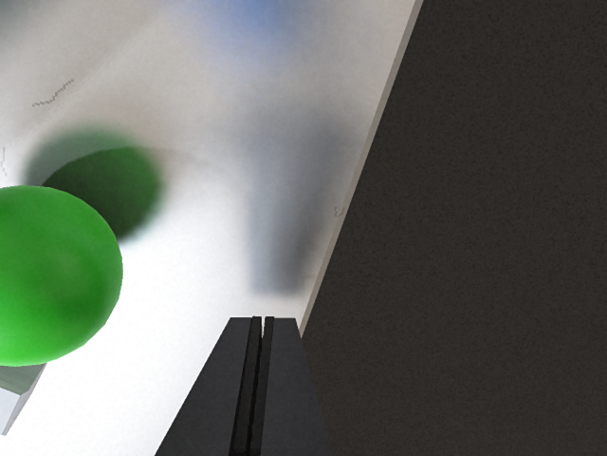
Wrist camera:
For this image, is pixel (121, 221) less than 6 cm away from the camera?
nope
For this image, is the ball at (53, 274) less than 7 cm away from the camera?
nope
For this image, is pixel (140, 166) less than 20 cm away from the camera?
yep
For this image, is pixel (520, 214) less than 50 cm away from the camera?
nope
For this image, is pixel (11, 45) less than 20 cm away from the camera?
yep
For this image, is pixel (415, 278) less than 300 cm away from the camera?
yep
